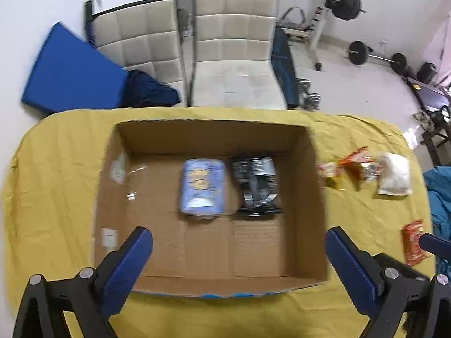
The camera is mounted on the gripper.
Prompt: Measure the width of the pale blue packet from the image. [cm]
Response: 7.4

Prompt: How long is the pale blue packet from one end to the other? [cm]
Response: 10.6

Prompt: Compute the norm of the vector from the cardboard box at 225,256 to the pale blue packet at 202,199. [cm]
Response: 11.1

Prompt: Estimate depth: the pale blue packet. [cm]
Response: 36.0

